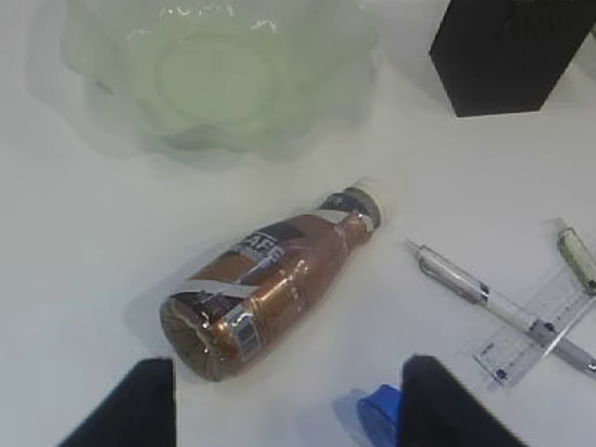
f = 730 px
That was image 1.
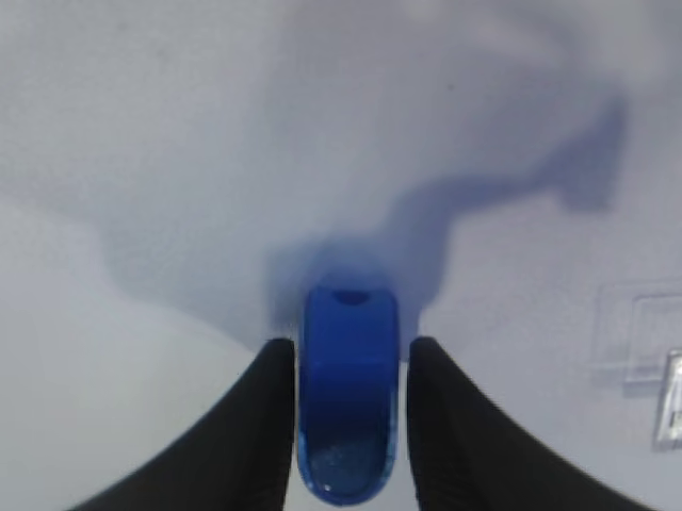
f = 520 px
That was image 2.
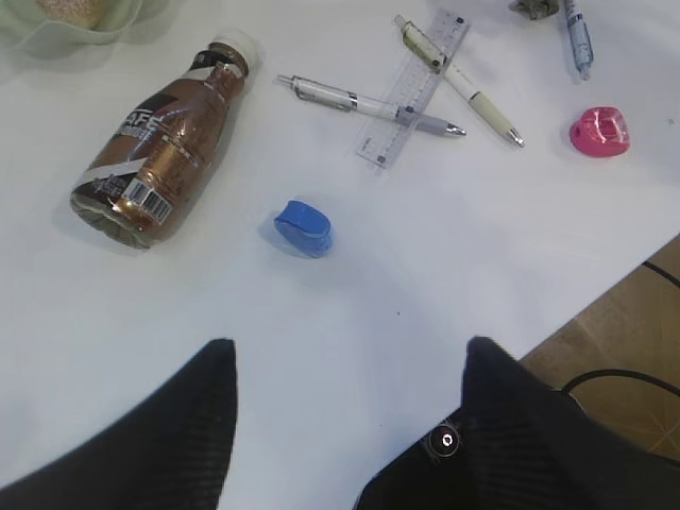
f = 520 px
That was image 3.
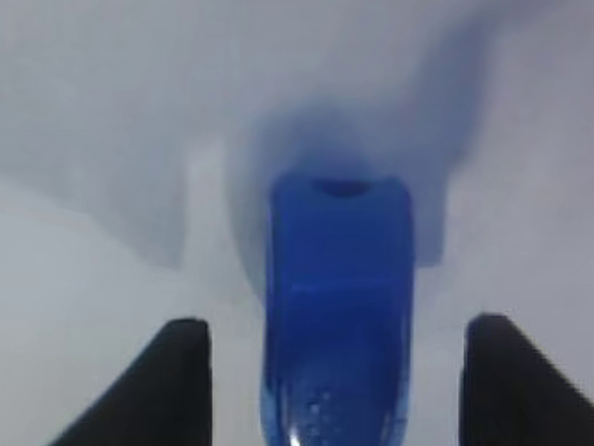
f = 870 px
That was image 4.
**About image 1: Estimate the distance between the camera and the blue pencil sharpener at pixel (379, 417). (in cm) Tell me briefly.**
Roughly 39.4 centimeters from the viewpoint.

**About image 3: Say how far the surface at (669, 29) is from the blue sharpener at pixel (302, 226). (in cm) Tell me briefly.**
Roughly 39.0 centimeters.

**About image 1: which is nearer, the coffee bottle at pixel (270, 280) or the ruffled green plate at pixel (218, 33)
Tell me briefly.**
the coffee bottle

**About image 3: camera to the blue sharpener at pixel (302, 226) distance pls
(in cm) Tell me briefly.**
Close to 32.7 centimeters.

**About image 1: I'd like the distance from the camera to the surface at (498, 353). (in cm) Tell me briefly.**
Roughly 45.8 centimeters from the viewpoint.

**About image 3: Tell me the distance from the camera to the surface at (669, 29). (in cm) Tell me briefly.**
46.8 centimeters.

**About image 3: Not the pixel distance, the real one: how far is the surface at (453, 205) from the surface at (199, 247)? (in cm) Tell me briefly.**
Straight line: 18.3 centimeters.

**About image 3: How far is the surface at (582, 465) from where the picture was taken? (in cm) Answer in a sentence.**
The surface at (582, 465) sits about 7.1 centimeters away.

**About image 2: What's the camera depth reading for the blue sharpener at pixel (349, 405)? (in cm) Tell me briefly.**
Around 9.7 centimeters.

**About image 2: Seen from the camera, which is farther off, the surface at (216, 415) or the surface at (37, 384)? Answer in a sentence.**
The surface at (37, 384) sits farther back.

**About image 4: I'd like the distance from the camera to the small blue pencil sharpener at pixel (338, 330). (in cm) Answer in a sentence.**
It's roughly 10.9 centimeters from the lens.

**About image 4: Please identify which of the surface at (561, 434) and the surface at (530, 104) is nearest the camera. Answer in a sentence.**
Pretty sure it's the surface at (561, 434).

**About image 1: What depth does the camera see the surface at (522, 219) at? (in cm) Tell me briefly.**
52.2 centimeters from the camera.

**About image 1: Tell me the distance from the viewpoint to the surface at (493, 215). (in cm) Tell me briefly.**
Maybe 52.0 centimeters.

